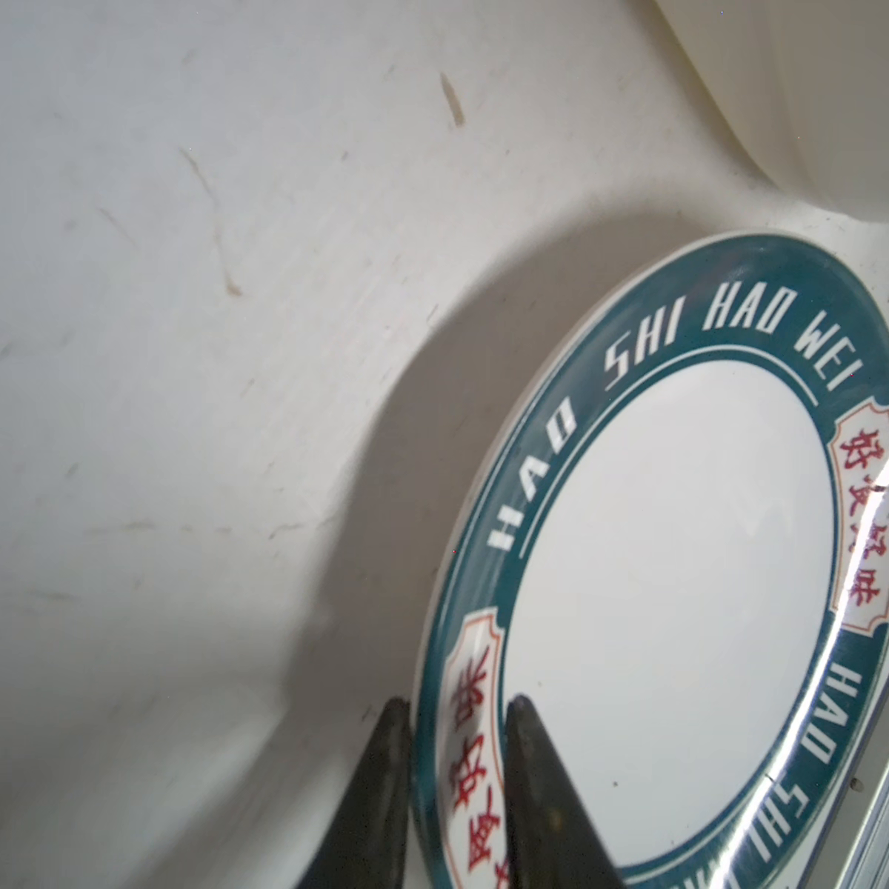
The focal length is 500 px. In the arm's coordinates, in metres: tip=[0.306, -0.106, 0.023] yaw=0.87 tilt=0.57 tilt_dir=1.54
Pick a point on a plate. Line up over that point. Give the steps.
Plate: pixel (672, 572)
Where the gripper would land: (454, 723)
Error right in the image ≈ 0.068 m
Error up in the image ≈ 0.012 m
Image right, in the arm's axes = (cos(yaw), sin(yaw)) = (cos(0.87), sin(0.87)) = (0.645, 0.764)
Image up, in the arm's axes = (-sin(yaw), cos(yaw)) = (-0.764, 0.645)
Move = error right × image right + error up × image up = 0.068 × (0.645, 0.764) + 0.012 × (-0.764, 0.645) = (0.035, 0.060) m
Target = tip + move = (0.306, -0.106) + (0.035, 0.060) = (0.341, -0.046) m
Length of the move = √(0.035² + 0.060²) = 0.069 m
Already lined up (within 0.02 m)? 0.069 ≥ 0.02, so no
